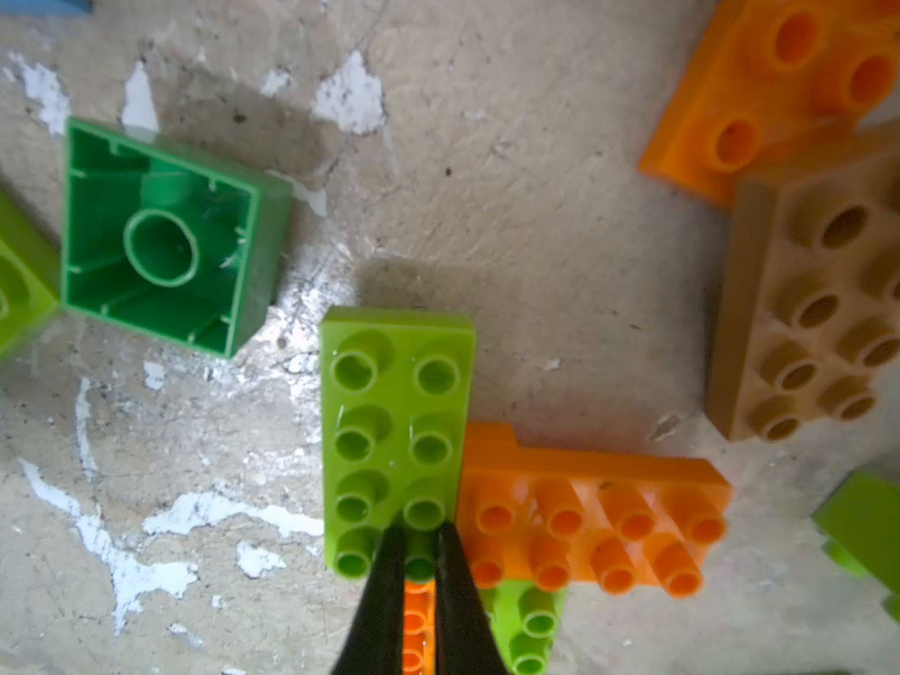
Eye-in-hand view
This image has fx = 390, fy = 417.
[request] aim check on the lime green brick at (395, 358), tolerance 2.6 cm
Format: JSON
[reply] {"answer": false}
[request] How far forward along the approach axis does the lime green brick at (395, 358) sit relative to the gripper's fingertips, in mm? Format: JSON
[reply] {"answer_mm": 6}
